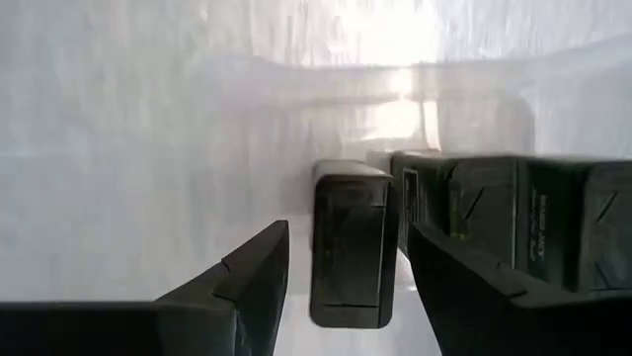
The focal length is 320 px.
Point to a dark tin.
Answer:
[351,242]

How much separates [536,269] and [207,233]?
17.0 cm

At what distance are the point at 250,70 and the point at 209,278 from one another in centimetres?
14.8

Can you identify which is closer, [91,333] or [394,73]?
[91,333]

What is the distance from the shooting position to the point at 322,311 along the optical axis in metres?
0.115

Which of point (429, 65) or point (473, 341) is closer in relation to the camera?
point (473, 341)

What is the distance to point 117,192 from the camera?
0.194m

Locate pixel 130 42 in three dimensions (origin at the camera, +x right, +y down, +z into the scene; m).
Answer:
(-0.107, -0.079, 0.183)

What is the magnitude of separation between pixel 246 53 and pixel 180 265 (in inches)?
5.35

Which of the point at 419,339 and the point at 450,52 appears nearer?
the point at 450,52

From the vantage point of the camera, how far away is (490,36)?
187mm

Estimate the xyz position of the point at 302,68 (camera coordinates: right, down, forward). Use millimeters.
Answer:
(-8, -65, 187)

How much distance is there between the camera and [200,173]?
19.4cm

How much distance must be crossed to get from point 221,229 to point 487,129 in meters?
0.174

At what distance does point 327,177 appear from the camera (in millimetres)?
111

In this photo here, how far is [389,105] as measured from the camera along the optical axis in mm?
190

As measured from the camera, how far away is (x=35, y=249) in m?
0.198

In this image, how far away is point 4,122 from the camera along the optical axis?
18.8 cm
